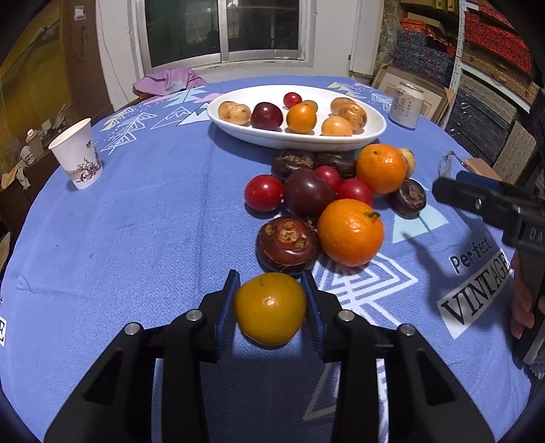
1. Can you tell how far the white oval plate located at x=238, y=131 is from the camera? Don't guess: give "missing" if it isn't shown.
0.20 metres
2. In terms of distance to the camera, which is greater: the yellow-orange tomato located at x=269, y=308 or the point at x=210, y=256? Don't guess: give "missing" if it isn't shown.
The point at x=210, y=256
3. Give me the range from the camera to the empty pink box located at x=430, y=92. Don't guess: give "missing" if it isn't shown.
missing
4. Locate a dark plum and estimate the distance from the camera (m). Don't guess: give "missing" if it isn't shown.
x=308, y=194, 0.14 metres
